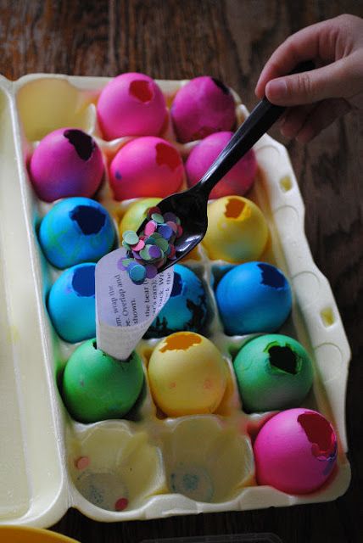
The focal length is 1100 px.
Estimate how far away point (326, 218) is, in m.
0.783
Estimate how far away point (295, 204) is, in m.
0.701
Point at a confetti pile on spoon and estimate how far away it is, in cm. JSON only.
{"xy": [150, 245], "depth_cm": 56.9}
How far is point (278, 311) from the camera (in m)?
0.645
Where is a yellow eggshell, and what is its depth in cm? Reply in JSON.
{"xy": [187, 375], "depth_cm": 59.9}
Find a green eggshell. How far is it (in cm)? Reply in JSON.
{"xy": [100, 383], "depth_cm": 59.1}
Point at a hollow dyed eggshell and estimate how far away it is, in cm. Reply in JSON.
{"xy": [295, 451], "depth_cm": 59.1}
